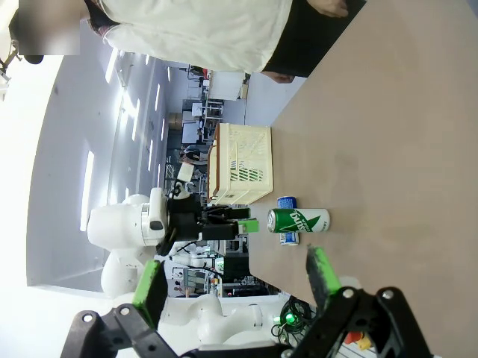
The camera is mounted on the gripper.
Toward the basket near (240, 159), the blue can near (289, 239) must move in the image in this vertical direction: up.
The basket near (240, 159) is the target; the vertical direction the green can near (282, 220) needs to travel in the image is up.
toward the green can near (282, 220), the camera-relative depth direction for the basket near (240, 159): closer
